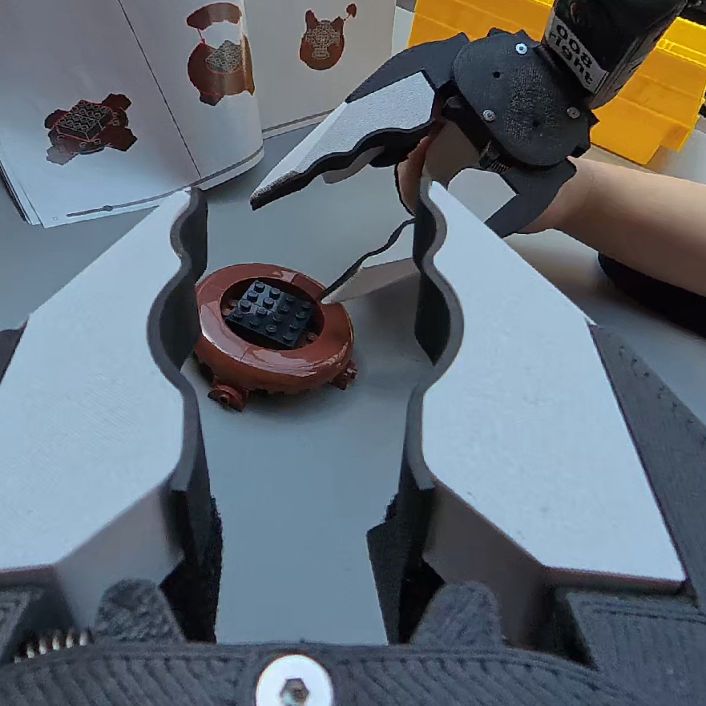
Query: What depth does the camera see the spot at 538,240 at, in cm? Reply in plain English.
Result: I'd say 45.0 cm.
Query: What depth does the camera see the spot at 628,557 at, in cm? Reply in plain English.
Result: I'd say 7.0 cm.
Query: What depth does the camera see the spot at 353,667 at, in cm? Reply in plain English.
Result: I'd say 5.7 cm.
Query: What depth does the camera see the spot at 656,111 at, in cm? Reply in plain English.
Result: I'd say 56.9 cm.
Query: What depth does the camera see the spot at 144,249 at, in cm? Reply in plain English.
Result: I'd say 10.6 cm.
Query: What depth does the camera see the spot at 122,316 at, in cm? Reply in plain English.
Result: I'd say 9.3 cm.
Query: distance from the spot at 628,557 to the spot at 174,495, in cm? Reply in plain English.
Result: The distance is about 4.7 cm.
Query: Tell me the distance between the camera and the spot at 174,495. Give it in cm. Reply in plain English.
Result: The camera is 7.3 cm from the spot at 174,495.
